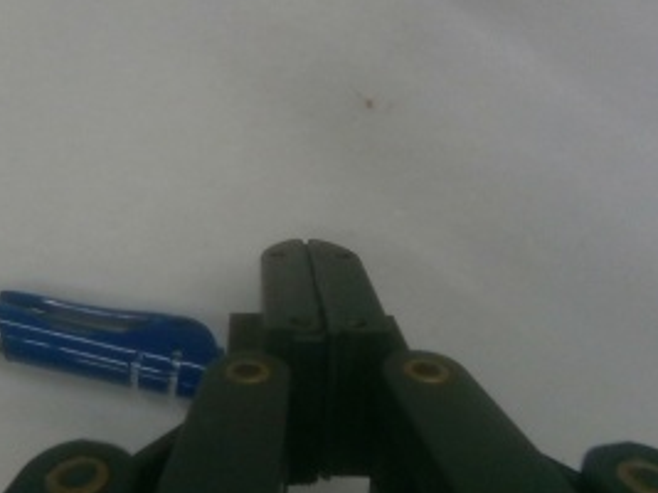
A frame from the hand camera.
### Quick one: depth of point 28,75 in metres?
0.122

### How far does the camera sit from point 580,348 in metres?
0.130

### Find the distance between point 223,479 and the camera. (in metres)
0.052

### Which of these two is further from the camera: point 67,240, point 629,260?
point 629,260

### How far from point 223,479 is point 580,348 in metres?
0.102

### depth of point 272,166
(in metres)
0.127

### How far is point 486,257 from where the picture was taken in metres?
0.131

